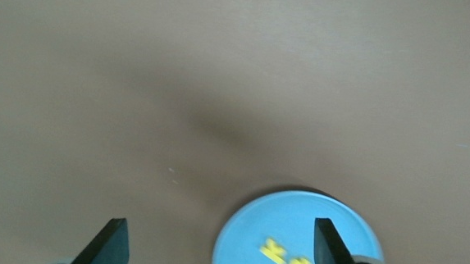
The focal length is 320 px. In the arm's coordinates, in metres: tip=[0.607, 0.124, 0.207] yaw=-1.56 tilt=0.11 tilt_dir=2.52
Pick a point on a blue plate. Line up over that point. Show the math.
Blue plate: pixel (264, 249)
Going straight down, the gripper lands at: (245, 124)
Gap right in the picture ~ 0.021 m
Gap up in the picture ~ -0.157 m
Picture right, in the arm's axes = (cos(yaw), sin(yaw)) = (cos(-1.56), sin(-1.56)) = (0.011, -1.000)
Picture up, in the arm's axes = (-sin(yaw), cos(yaw)) = (1.000, 0.011)
Move = gap right * picture right + gap up * picture up = 0.021 * (0.011, -1.000) + (-0.157) * (1.000, 0.011) = (-0.157, -0.023) m
Target = tip + move = (0.607, 0.124) + (-0.157, -0.023) = (0.450, 0.101) m
Distance to move = sqrt((-0.157)**2 + (-0.023)**2) = 0.159 m
Already lined up (within 0.02 m)? 0.159 >= 0.02, so no
